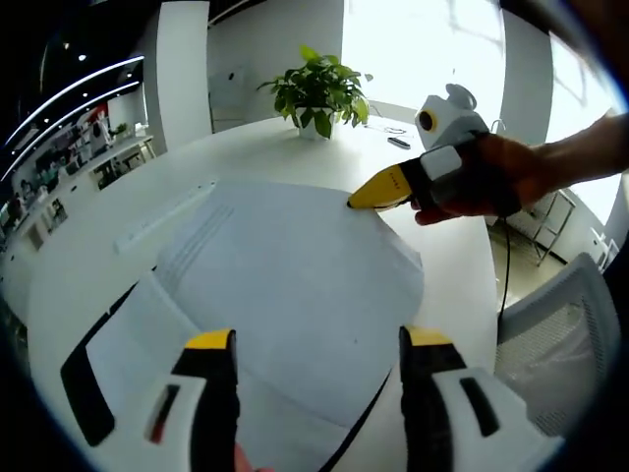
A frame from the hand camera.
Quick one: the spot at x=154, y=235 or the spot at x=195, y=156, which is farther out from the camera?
spot at x=195, y=156

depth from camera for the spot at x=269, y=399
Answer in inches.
5.1

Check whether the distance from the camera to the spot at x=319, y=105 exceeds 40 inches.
Nope

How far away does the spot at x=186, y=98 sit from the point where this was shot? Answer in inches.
70.5

